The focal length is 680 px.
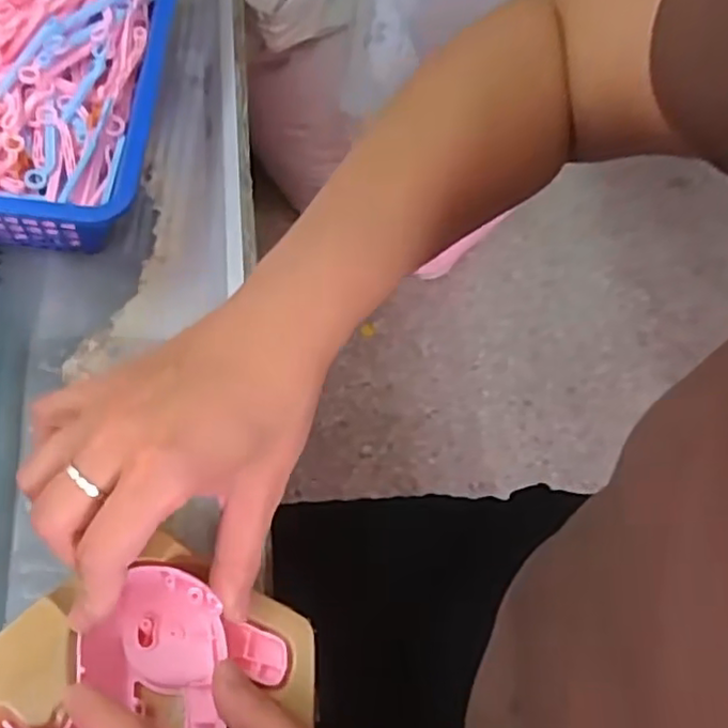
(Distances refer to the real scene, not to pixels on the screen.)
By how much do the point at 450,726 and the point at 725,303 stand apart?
1301 mm

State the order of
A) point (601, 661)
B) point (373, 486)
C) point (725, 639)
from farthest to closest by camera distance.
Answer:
point (373, 486) → point (601, 661) → point (725, 639)

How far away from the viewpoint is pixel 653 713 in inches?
9.80

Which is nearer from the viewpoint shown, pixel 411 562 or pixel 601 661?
pixel 601 661

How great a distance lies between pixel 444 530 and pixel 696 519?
319 mm

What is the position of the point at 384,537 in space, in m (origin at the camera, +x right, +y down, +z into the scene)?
(0.011, 0.145, 0.554)

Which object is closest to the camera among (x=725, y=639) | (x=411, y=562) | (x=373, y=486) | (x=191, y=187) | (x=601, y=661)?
(x=725, y=639)

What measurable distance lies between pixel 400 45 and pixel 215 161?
826 millimetres

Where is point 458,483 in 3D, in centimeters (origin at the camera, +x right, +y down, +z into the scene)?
(14.1, 21.2, 118.7)

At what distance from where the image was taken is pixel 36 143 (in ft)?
1.379

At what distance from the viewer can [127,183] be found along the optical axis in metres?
0.366

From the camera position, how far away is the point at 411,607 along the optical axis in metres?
0.542

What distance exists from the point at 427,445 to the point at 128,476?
0.989 m

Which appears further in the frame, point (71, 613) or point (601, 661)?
point (601, 661)

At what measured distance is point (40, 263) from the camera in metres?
0.390

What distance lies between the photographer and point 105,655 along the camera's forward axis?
0.259 m

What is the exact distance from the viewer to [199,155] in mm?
470

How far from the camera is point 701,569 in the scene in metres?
0.245

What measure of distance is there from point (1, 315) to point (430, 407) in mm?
944

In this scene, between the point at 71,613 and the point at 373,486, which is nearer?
the point at 71,613

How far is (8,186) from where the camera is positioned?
1.298 ft

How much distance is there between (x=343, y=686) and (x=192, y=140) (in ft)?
1.368

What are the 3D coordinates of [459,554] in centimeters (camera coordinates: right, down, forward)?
(6.9, 15.6, 55.3)
